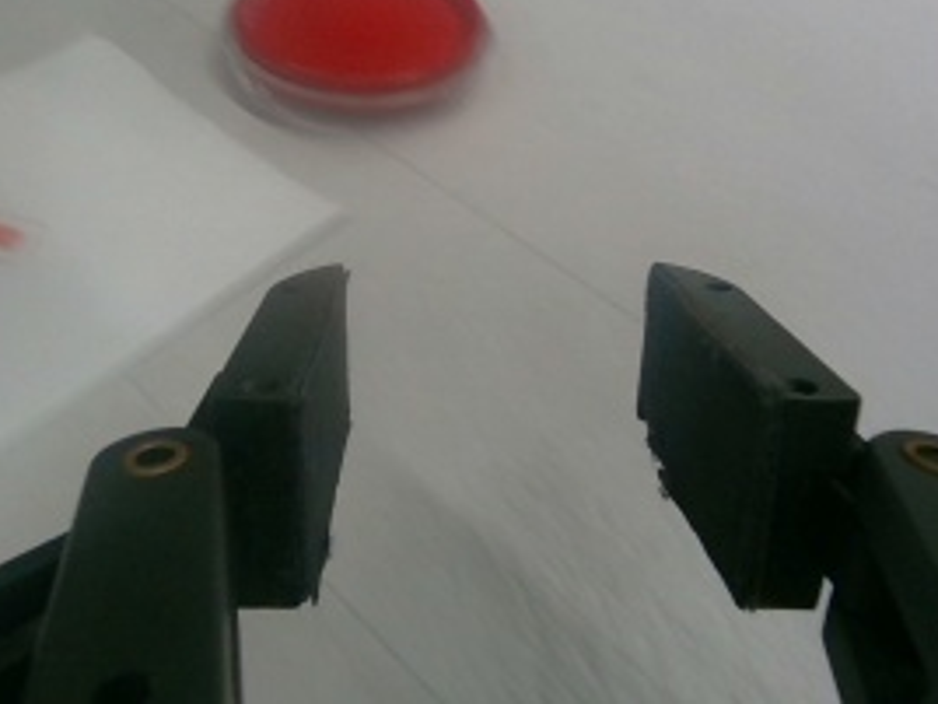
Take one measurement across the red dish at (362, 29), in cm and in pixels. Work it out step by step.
Actual span ≈ 7.3 cm
Edge pixels: (232, 29), (484, 29)
Span in pixels = 484 - 232 = 252 px
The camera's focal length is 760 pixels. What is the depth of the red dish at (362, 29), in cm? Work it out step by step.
Depth = focal length · actual span / span in pixels = 760 · 7.3 / 252 = 22.0 cm
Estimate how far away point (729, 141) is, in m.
0.225
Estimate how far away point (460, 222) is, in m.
0.193
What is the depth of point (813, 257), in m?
0.196
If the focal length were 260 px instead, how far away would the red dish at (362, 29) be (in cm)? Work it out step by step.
Depth = focal length · actual span / span in pixels = 260 · 7.3 / 252 = 7.5 cm
